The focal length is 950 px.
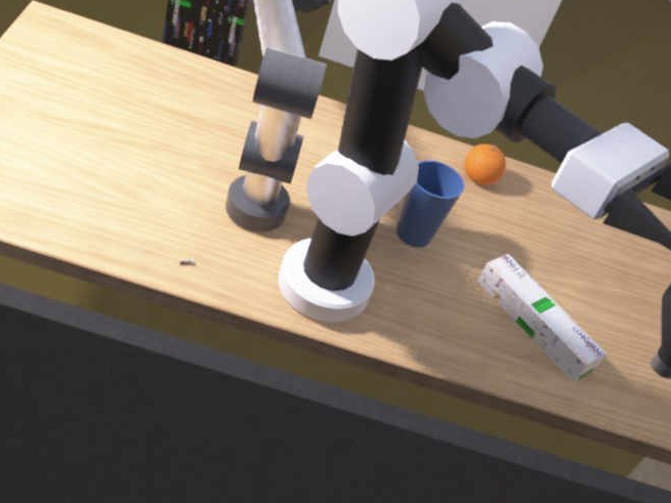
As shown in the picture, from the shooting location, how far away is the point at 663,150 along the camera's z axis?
0.983m

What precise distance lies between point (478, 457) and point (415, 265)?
585 millimetres

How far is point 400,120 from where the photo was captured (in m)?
1.040

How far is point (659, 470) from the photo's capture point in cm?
196.4

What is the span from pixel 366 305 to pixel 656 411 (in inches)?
16.25

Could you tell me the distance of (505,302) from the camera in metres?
1.318

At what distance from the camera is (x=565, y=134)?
97.0 cm

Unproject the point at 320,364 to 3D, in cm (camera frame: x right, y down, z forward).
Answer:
(-3.8, 27.7, 234.3)

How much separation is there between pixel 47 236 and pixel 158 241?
0.453ft

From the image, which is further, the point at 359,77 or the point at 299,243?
the point at 299,243

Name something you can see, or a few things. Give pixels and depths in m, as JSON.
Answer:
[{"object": "box", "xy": [541, 318], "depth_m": 1.274}, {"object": "cup", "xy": [427, 206], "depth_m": 1.299}]

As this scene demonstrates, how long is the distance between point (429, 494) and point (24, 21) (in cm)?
105.0

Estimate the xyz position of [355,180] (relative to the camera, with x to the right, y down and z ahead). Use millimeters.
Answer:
(23, -79, 1068)

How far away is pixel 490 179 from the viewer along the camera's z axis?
147.5 centimetres

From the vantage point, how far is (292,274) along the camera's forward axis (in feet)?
4.005

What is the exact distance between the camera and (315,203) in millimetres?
1122
